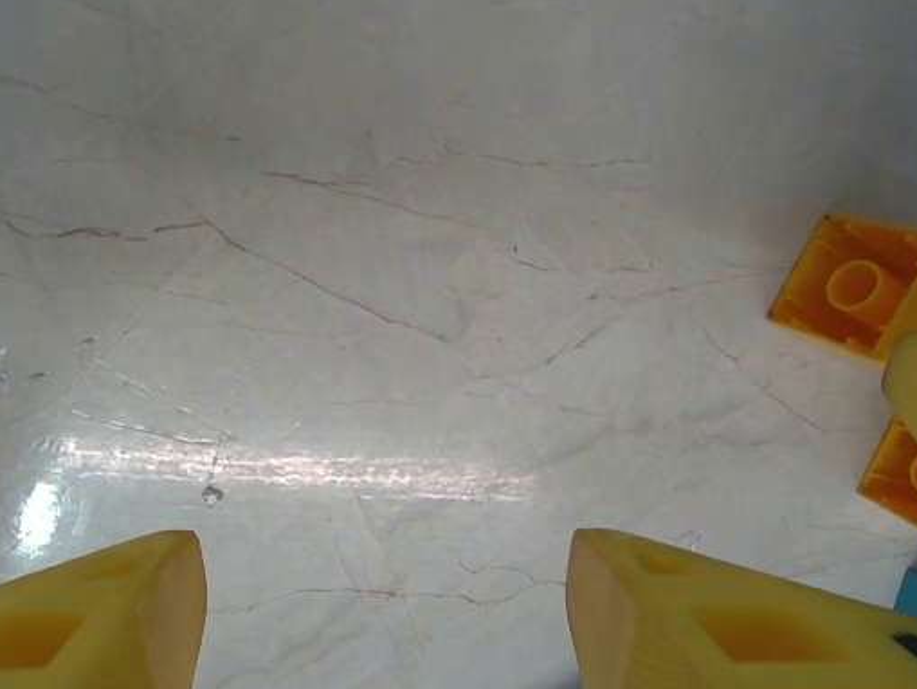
**How far must the fingertips go to be at the orange square plastic brick @ 867,282? Tell me briefly.**
The orange square plastic brick @ 867,282 is located 14.6 centimeters from the end effector's fingertips.

